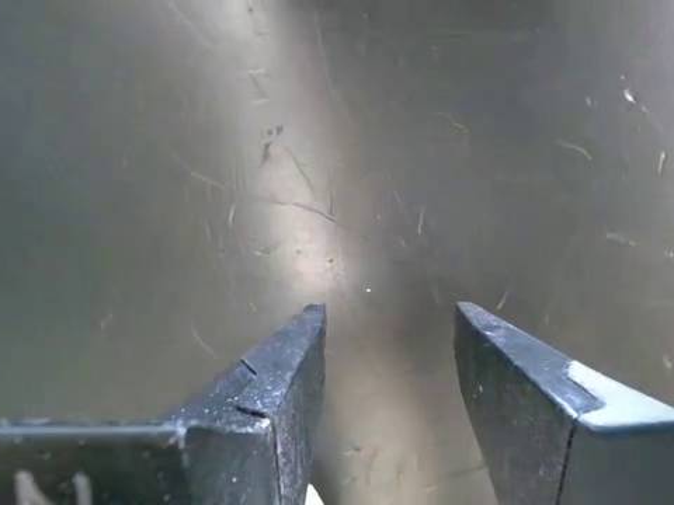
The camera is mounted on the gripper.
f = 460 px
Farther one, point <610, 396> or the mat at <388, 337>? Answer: The mat at <388, 337>.
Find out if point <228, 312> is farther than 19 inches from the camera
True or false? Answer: False.
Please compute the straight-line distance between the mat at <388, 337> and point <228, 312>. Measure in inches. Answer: Roughly 3.1 inches.
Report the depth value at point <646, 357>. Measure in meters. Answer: Roughly 0.190 meters.
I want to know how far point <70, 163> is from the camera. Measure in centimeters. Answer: Roughly 23.9 centimeters.
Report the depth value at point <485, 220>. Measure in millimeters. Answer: Roughly 205 millimeters.
